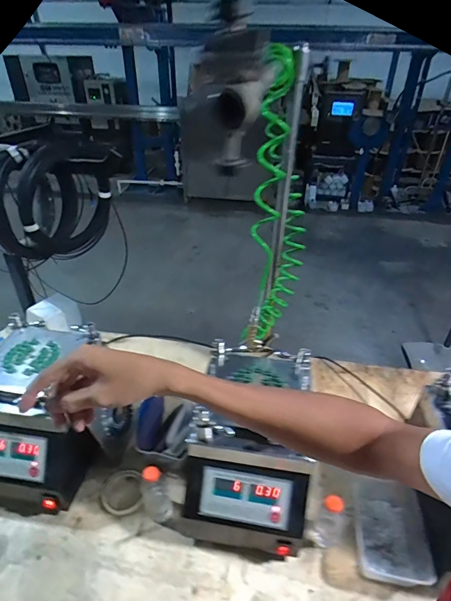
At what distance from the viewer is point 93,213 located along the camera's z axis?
46.49 inches

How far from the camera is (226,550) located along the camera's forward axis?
693 millimetres

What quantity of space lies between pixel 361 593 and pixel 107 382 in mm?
632

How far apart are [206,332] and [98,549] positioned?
1710 millimetres

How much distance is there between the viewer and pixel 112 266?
82.95 inches

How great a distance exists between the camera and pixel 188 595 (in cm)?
63.4

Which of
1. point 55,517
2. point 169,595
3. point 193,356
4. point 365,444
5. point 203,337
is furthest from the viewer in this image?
point 203,337

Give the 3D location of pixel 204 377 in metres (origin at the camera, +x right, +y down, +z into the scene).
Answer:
(-0.023, 0.083, 0.391)

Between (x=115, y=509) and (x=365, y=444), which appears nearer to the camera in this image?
(x=365, y=444)

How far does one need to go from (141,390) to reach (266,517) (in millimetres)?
421

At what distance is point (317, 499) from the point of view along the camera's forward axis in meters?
0.75

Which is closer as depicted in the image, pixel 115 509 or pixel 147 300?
pixel 115 509

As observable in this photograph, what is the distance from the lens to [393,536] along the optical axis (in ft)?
2.36

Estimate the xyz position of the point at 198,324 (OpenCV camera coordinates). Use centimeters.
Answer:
(-18.6, 16.4, 245.5)

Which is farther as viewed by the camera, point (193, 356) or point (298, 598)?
point (193, 356)

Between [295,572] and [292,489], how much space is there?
0.620 ft

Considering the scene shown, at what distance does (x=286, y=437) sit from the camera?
39.8cm

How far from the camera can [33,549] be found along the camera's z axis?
69.3 centimetres

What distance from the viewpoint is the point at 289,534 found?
0.63 meters

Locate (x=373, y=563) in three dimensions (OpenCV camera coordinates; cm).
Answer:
(27.3, 48.5, 66.6)

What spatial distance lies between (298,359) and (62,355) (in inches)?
19.16

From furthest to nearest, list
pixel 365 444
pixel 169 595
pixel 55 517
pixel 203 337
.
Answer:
pixel 203 337, pixel 55 517, pixel 169 595, pixel 365 444

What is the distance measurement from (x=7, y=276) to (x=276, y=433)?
108.9cm
